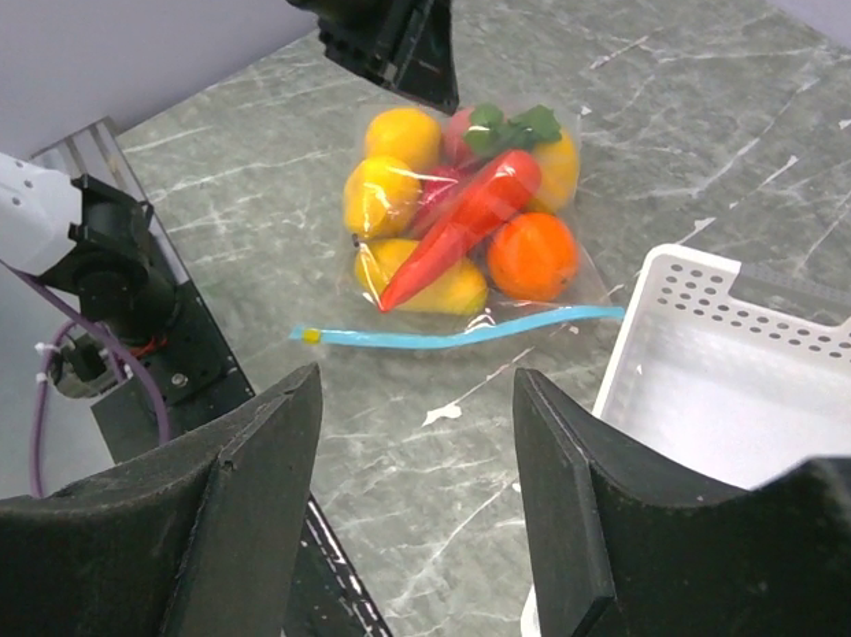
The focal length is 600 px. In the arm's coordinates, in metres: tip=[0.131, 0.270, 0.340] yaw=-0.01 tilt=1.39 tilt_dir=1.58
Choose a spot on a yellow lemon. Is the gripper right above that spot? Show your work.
Yellow lemon: at (403, 133)
Going straight down, the gripper lands at: (494, 555)
Offset right in the picture: about -0.063 m
Offset up in the picture: about 0.348 m
Picture right, in the arm's axes = (cos(yaw), sin(yaw)) = (cos(-0.01), sin(-0.01)) = (1.000, -0.010)
Picture up, in the arm's axes = (-sin(yaw), cos(yaw)) = (0.010, 1.000)
Move = offset right * picture right + offset up * picture up = -0.063 * (1.000, -0.010) + 0.348 * (0.010, 1.000) = (-0.060, 0.349) m
New position = tip + move = (0.131, 0.270) + (-0.060, 0.349) = (0.071, 0.619) m
Distance to move = sqrt((-0.060)^2 + 0.349^2) = 0.354 m
Lined up (within 0.02 m)? 0.354 >= 0.02, so no
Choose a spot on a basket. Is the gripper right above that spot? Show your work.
Basket: at (770, 373)
Going straight down, the gripper lands at: (494, 555)
Offset right in the picture: about 0.226 m
Offset up in the picture: about 0.131 m
Picture right, in the arm's axes = (cos(yaw), sin(yaw)) = (cos(-0.01), sin(-0.01)) = (1.000, -0.010)
Picture up, in the arm's axes = (-sin(yaw), cos(yaw)) = (0.010, 1.000)
Move = offset right * picture right + offset up * picture up = 0.226 * (1.000, -0.010) + 0.131 * (0.010, 1.000) = (0.227, 0.129) m
New position = tip + move = (0.131, 0.270) + (0.227, 0.129) = (0.358, 0.399) m
Distance to move = sqrt(0.227^2 + 0.129^2) = 0.261 m
Lined up (within 0.02 m)? 0.261 >= 0.02, so no
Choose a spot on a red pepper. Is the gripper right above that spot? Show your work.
Red pepper: at (492, 199)
Going straight down, the gripper lands at: (494, 555)
Offset right in the picture: about 0.014 m
Offset up in the picture: about 0.252 m
Picture right, in the arm's axes = (cos(yaw), sin(yaw)) = (cos(-0.01), sin(-0.01)) = (1.000, -0.010)
Picture up, in the arm's axes = (-sin(yaw), cos(yaw)) = (0.010, 1.000)
Move = offset right * picture right + offset up * picture up = 0.014 * (1.000, -0.010) + 0.252 * (0.010, 1.000) = (0.017, 0.252) m
New position = tip + move = (0.131, 0.270) + (0.017, 0.252) = (0.148, 0.522) m
Distance to move = sqrt(0.017^2 + 0.252^2) = 0.253 m
Lined up (within 0.02 m)? 0.253 >= 0.02, so no
